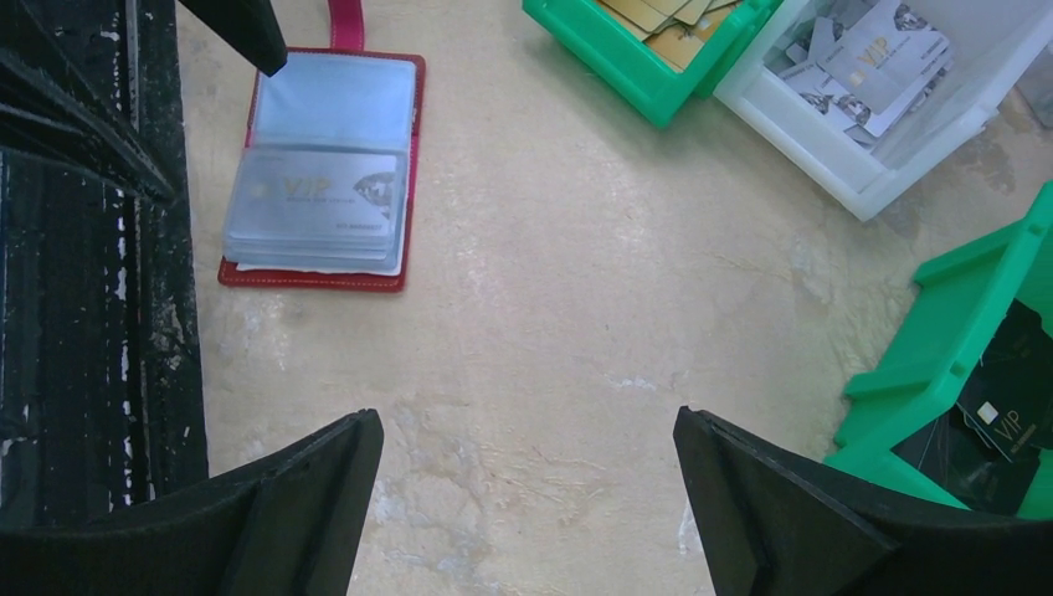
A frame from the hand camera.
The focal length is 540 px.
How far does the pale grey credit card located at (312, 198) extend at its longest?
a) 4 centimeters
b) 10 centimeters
b)
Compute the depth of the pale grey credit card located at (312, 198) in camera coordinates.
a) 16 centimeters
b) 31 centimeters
b)
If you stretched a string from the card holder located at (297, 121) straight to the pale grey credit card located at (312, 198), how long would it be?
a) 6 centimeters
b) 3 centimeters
a)
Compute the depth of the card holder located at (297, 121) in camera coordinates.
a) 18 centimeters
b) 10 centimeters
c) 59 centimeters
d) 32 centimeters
d)
